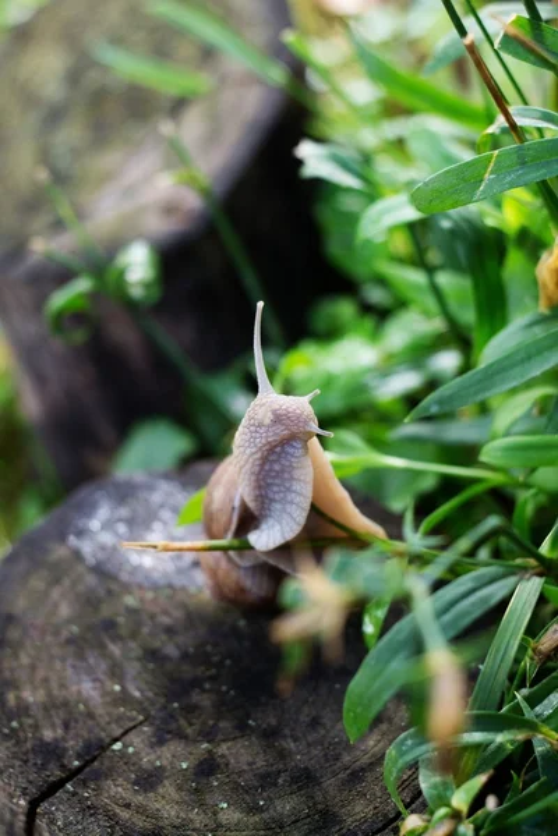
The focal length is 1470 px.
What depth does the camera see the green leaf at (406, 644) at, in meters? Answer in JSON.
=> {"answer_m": 0.344}
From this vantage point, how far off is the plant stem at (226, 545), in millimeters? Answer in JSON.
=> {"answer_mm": 361}
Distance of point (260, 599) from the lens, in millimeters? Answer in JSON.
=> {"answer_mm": 409}
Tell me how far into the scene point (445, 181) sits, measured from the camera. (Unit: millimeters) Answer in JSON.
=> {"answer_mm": 345}
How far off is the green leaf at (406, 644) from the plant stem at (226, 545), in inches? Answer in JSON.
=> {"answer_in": 2.0}
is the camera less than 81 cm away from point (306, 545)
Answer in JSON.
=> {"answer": true}
